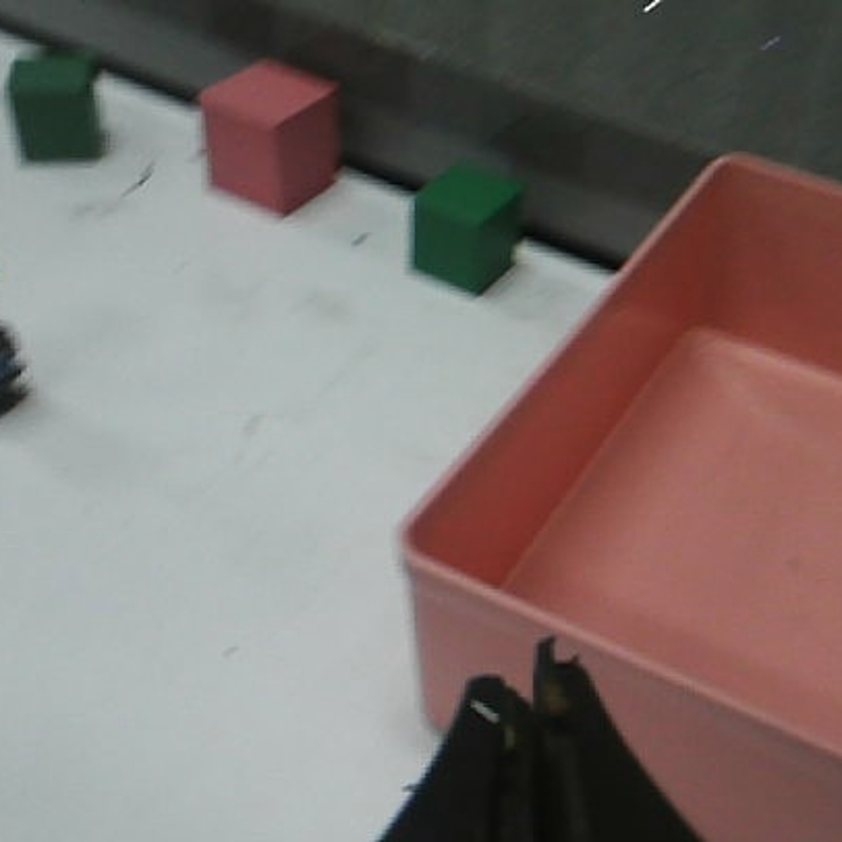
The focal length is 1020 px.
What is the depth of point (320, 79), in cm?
65.9
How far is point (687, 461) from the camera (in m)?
0.511
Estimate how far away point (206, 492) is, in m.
0.478
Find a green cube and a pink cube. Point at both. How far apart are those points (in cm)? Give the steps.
Green cube: at (467, 208), depth ≈ 57.7 cm
Pink cube: at (270, 115), depth ≈ 60.8 cm
Offset in the image plane ≈ 13.3 cm
Depth offset = 60.8 − 57.7 = 3.1 cm
Straight-line distance = √(offset in the image plane² + depth offset²) = √(13.3² + 3.1²) = 13.7 cm
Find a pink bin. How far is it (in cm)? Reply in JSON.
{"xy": [832, 492], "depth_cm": 50.4}
